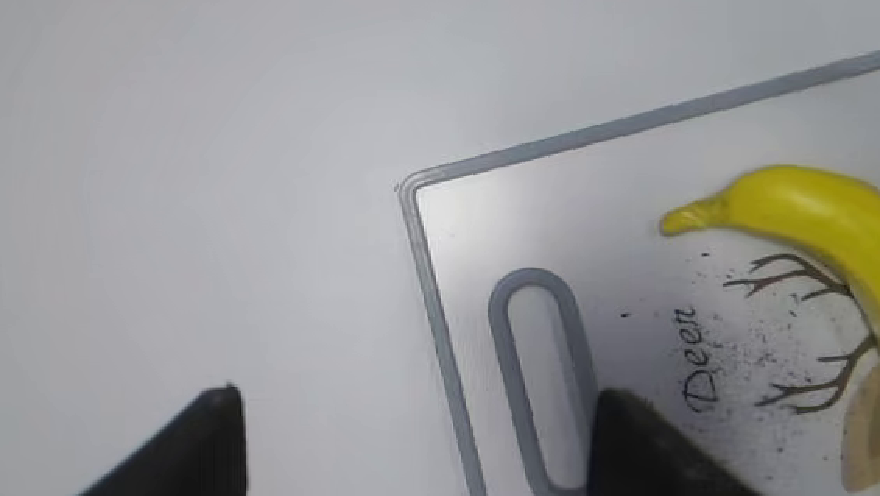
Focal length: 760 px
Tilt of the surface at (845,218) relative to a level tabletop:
12°
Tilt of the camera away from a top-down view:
6°
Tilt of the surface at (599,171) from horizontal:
1°
